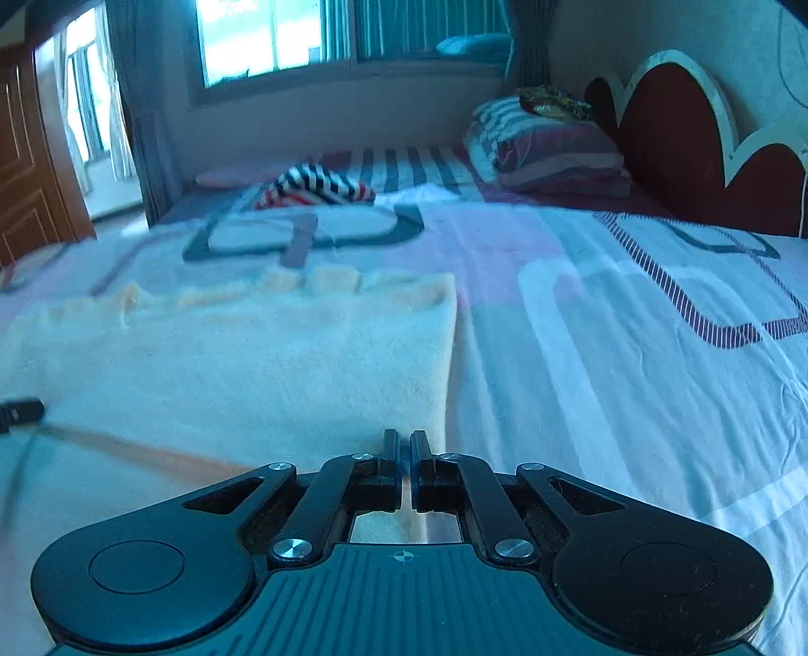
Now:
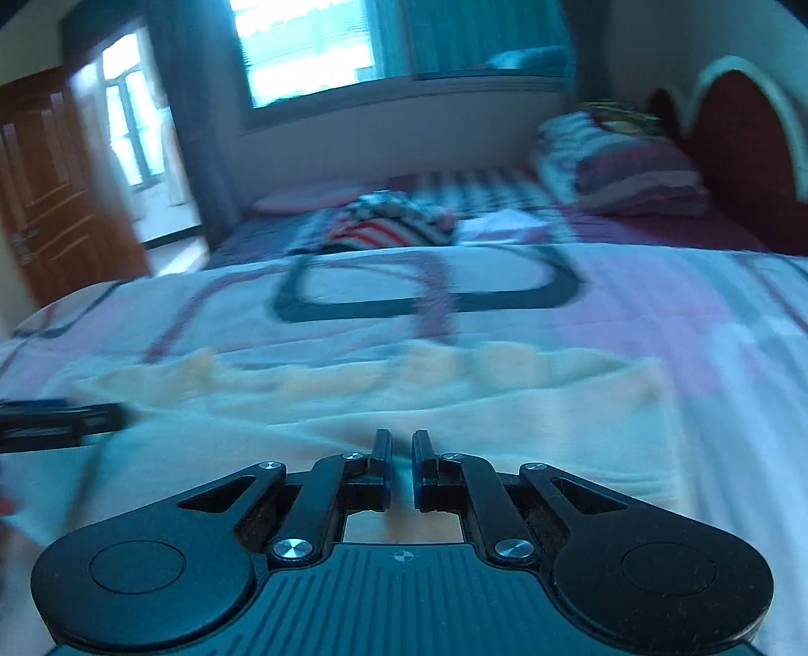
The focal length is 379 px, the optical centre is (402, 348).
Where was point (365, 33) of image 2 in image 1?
[317, 14]
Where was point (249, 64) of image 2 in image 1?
[204, 40]
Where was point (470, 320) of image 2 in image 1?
[320, 255]
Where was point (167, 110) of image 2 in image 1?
[118, 85]
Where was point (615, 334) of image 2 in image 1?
[431, 262]
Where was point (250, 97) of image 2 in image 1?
[203, 75]
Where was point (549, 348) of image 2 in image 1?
[370, 271]
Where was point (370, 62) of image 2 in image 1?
[319, 42]
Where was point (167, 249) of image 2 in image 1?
[112, 223]
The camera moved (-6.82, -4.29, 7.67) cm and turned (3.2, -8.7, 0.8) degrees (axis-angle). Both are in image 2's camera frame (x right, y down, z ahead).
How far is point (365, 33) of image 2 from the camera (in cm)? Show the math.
Same point in image 1: (317, 14)
Lens distortion: too large to triangulate
Estimated depth ≈ 143.3 cm
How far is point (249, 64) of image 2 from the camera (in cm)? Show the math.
Same point in image 1: (204, 40)
Lens distortion: too large to triangulate
Estimated depth ≈ 141.9 cm
